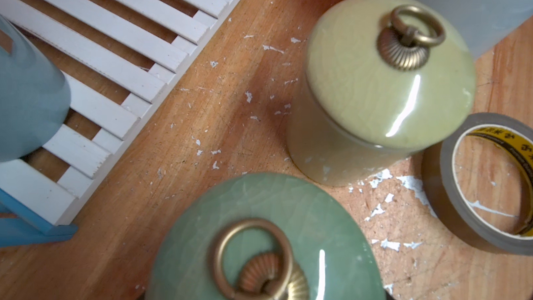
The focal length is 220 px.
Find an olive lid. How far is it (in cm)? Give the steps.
Location: (399, 109)
Edge pixels: (318, 21), (463, 120)
Size in pixels = √((463 − 318)² + (120 − 21)²) = 176 px
Physical size ≈ 7.7 cm
Depth = focal length × physical size / size in pixels = 220 × 7.7 / 176 = 9.6 cm
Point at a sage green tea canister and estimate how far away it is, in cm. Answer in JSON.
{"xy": [298, 286], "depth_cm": 5.7}
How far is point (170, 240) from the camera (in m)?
0.07
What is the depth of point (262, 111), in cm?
18.8
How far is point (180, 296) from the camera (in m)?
0.06
